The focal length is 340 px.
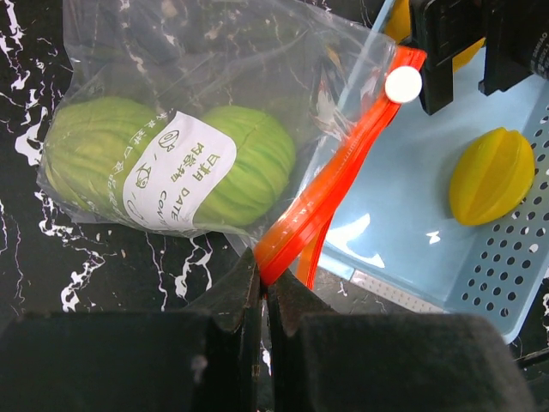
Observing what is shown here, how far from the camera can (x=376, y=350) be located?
0.031 meters

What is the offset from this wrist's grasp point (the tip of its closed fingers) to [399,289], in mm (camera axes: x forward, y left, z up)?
(130, -111, -49)

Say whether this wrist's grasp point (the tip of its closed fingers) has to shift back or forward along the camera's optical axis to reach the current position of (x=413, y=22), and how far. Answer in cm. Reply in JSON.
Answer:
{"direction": "forward", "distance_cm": 5.8}

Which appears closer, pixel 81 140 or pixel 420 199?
pixel 81 140

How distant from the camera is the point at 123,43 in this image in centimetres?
32.2

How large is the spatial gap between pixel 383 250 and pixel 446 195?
8.7cm

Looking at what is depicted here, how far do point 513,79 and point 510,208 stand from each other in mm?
131

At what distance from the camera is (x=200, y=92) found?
32.6 cm

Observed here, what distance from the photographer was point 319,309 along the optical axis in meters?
0.078

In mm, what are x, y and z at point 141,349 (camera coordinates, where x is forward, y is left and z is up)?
(31, 12, -13)

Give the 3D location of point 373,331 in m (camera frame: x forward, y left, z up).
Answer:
(0.032, -0.010, -0.012)

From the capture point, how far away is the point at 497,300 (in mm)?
284

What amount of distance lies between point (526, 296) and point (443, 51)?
0.200m

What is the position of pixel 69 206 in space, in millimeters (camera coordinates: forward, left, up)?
(314, 187, 2)

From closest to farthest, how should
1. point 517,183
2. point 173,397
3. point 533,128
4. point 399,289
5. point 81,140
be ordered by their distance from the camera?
point 173,397 → point 81,140 → point 399,289 → point 517,183 → point 533,128

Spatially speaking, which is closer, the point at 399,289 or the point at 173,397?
the point at 173,397

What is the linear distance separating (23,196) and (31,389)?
1.172 ft

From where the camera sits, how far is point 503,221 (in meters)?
0.317

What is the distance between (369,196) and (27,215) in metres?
0.332

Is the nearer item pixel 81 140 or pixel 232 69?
pixel 81 140

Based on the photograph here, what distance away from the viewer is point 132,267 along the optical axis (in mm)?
324

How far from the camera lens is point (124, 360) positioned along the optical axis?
31 mm

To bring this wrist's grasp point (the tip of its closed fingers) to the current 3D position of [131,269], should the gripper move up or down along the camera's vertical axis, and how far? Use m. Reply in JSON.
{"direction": "down", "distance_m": 0.040}

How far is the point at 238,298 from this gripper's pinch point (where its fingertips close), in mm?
65

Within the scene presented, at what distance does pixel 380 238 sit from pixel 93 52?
334 millimetres

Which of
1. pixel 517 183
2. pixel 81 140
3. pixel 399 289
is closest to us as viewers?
pixel 81 140

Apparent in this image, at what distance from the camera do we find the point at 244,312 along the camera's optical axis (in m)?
0.074
